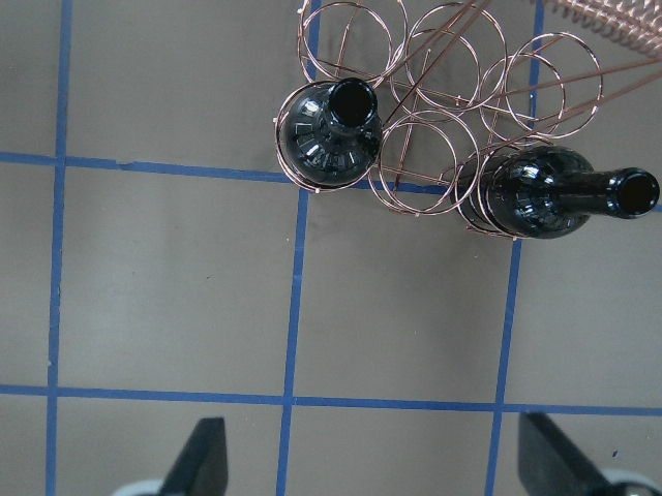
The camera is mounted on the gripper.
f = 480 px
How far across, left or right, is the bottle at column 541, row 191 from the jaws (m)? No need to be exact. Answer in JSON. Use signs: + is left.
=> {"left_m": -0.14}
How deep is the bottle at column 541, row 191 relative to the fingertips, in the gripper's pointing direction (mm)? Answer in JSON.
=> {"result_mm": 191}
